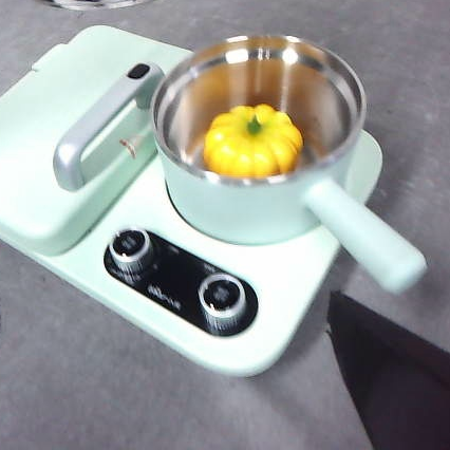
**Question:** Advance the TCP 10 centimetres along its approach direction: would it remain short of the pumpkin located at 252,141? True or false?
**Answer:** True

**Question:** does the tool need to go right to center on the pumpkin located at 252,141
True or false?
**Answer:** True

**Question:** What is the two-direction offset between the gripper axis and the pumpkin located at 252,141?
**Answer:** 7.2 centimetres right, 2.4 centimetres down

